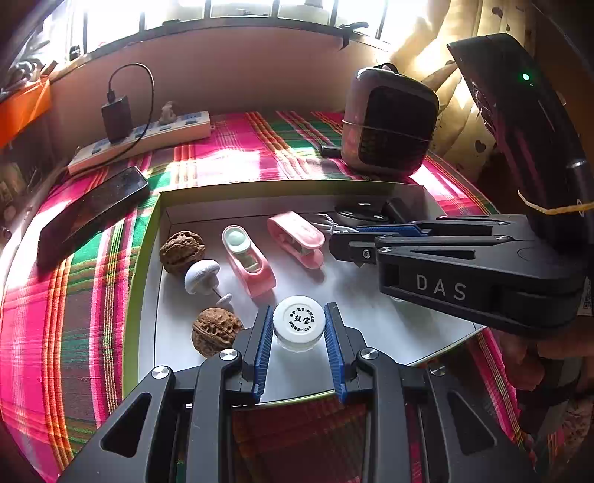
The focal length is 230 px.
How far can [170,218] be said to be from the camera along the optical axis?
0.167 meters

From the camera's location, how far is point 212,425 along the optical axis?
4.5 centimetres

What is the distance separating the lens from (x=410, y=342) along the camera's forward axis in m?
0.134

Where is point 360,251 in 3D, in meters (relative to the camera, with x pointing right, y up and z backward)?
(0.036, 0.000, -0.127)

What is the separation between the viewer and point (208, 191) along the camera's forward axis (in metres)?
0.160

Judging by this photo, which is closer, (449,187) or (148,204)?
(148,204)

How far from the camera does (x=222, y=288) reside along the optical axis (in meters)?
0.145

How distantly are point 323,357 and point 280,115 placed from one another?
424 mm

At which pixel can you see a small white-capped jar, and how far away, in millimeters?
(299, 322), 110 millimeters

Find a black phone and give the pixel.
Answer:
(93, 212)

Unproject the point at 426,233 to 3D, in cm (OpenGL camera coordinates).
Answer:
(8.0, 1.2, -12.5)

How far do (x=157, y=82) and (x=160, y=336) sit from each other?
47.2 centimetres

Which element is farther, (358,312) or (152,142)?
(152,142)

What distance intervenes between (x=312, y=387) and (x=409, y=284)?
8.1 cm

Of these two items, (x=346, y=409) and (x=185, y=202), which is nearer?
(x=346, y=409)

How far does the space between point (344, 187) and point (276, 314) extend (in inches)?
4.86

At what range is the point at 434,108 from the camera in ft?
0.637

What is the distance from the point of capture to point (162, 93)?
0.319 m

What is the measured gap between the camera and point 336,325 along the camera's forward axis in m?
0.098
